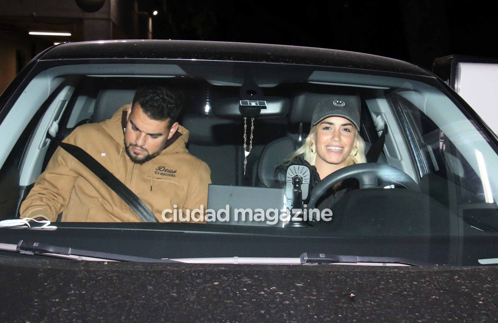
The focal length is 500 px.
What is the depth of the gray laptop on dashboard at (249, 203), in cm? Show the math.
Edges: (207, 203), (282, 207)
Physical size ≈ 24.9 cm
Apparent size = √((282 − 207)² + (207 − 203)²) = 75 px
Distance from the camera = focal length × physical size / apparent size = 500 × 24.9 / 75 = 166.0 cm
